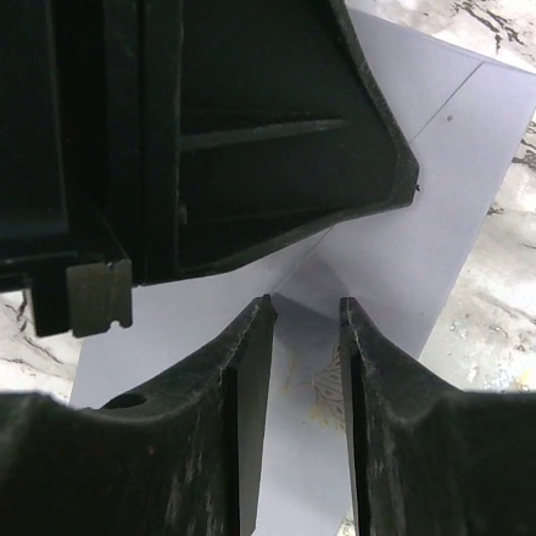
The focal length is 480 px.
In the approach direction, what's the distance between the fingertips and the envelope?
Options: 0.9cm | 1.8cm | 3.4cm
Answer:
3.4cm
You're trying to reach the envelope. Move left or right?
Options: left | right
Answer:
right
